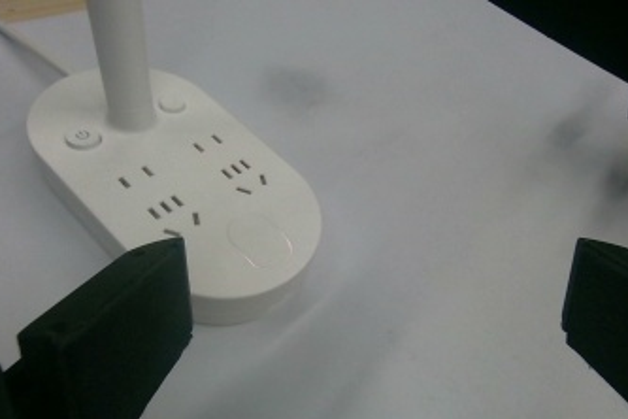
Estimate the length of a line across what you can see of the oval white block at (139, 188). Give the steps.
Real size ≈ 10.1 cm
Endpoints: (94, 231), (225, 111)
Apparent size = sqrt((225 - 94)^2 + (231 - 111)^2) = 178 px
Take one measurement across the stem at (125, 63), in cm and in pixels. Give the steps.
Real size ≈ 2.1 cm
Endpoints: (101, 67), (148, 60)
Apparent size = sqrt((148 - 101)^2 + (67 - 60)^2) = 48 px
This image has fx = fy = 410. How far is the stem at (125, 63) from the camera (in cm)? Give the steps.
Distance from the camera = focal length * real size / apparent size = 410 * 2.1 / 48 = 17.9 cm
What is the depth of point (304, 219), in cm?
21.9
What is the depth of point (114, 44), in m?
0.182
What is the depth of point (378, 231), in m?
0.267
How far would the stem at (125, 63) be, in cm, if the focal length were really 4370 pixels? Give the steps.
Distance from the camera = focal length * real size / apparent size = 4370 * 2.1 / 48 = 191.2 cm
